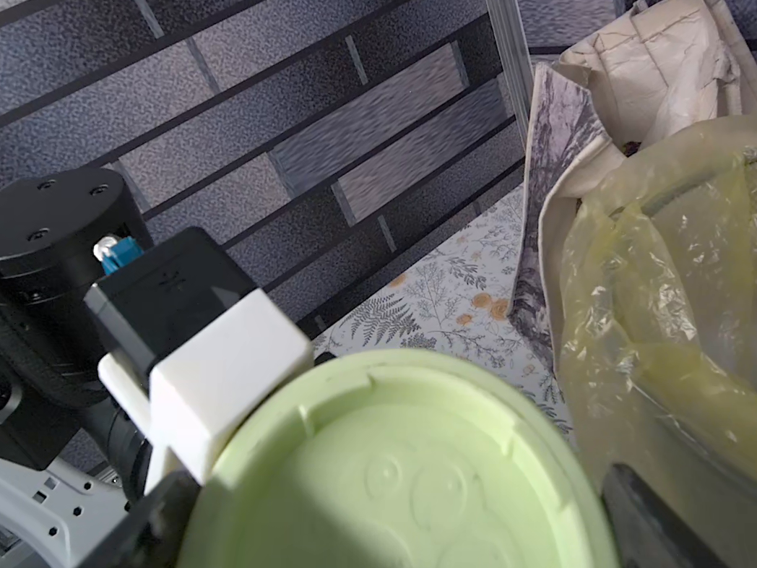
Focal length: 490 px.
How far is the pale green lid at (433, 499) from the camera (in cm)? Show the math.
True size ≈ 6.4 cm
Opposite edges: (199, 499), (597, 499)
Apparent size = 597 − 199 = 398 px
Depth = focal length × true size / apparent size = 490 × 6.4 / 398 = 7.9 cm
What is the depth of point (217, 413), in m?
0.098
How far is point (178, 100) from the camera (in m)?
0.633
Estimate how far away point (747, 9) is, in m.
0.551
